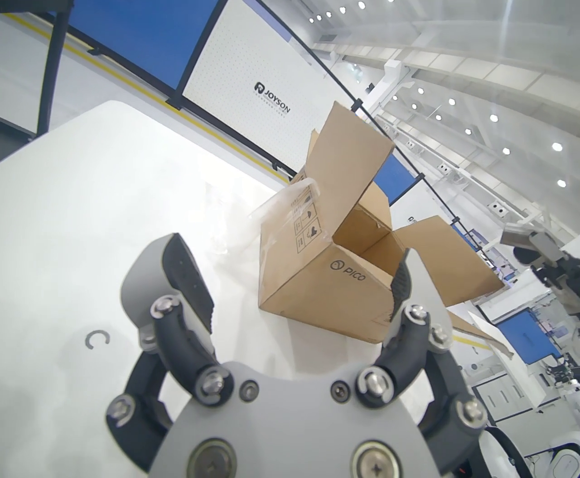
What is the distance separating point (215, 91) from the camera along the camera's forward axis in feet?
6.430

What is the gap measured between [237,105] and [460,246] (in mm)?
2276

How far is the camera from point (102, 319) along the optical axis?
195 millimetres

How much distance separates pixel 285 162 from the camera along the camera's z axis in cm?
254.2

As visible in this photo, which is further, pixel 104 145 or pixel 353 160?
pixel 104 145

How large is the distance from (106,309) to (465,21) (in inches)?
318.99

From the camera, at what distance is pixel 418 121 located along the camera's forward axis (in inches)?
297.06

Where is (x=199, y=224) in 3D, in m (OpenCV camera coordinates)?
(-0.160, -0.023, 0.358)

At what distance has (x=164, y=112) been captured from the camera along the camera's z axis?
5.841 feet

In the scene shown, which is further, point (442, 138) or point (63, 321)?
point (442, 138)

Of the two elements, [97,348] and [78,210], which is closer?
[97,348]

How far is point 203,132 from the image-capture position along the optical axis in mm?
1991

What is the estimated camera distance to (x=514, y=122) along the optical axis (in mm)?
5108

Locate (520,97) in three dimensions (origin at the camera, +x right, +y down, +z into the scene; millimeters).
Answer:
(5448, -3417, 4594)

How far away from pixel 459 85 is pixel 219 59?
7.406 metres

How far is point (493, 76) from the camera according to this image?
4.750m

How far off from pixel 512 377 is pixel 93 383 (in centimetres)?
174.6
